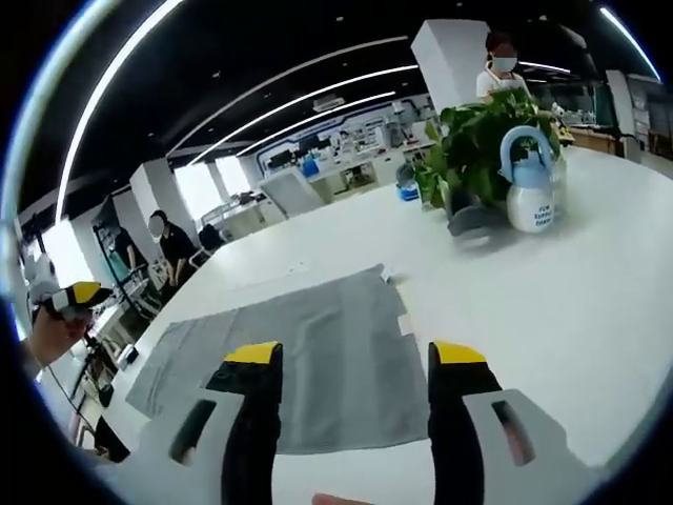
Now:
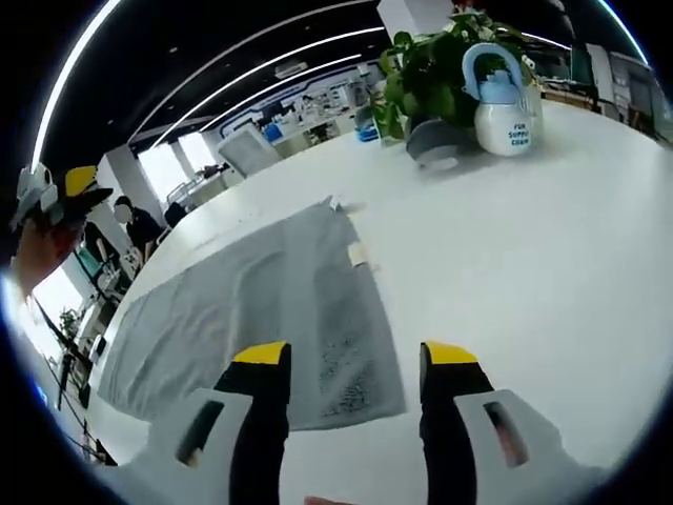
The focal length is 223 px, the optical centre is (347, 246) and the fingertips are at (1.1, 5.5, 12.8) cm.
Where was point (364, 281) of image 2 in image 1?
[411, 349]
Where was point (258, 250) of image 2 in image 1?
[316, 307]
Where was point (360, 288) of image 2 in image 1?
[408, 354]
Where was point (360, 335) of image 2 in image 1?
[406, 386]
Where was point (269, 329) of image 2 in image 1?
[335, 379]
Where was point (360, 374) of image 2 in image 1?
[406, 412]
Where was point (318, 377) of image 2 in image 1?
[375, 414]
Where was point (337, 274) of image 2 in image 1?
[389, 339]
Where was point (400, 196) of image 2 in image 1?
[439, 268]
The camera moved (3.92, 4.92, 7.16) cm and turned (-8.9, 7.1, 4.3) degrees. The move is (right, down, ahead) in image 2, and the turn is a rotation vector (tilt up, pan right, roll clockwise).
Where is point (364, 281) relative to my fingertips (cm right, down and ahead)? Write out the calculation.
Match in image 1: (411, 349)
Lens distortion: too large to triangulate
Depth by eye ≈ 20.7 cm
Right of the camera = (x - centre x) * depth / focal length = (364 - 347) * 20.7 / 223 = 1.6 cm
Down from the camera = (y - centre y) * depth / focal length = (281 - 246) * 20.7 / 223 = 3.2 cm
Offset = (right, down, depth) - fingertips = (1.6, 3.2, 20.7) - (1.1, 5.5, 12.8) = (0.5, -2.3, 7.9) cm
Between the fingers? no
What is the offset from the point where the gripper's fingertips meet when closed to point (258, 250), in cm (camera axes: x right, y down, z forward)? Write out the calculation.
Match in image 1: (316, 307)
Lens distortion: too large to triangulate
Depth by eye ≈ 33.2 cm
Right of the camera ≈ -14.2 cm
Down from the camera ≈ 0.7 cm
Offset = (right, down, depth) - fingertips = (-14.2, 0.7, 33.2) - (1.1, 5.5, 12.8) = (-15.3, -4.8, 20.4) cm
Between the fingers? no
